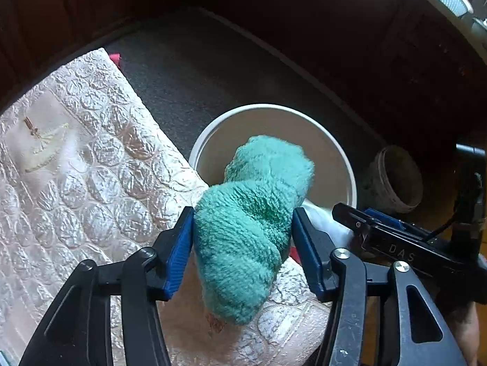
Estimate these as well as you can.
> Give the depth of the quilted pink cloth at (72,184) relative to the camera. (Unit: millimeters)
159 mm.
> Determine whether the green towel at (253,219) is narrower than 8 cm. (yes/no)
Yes.
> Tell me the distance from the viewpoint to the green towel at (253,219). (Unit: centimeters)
10.4 cm.
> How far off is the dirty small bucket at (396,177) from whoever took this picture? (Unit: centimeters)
82.3 cm.
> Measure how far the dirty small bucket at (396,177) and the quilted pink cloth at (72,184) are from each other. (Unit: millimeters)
1107 mm.
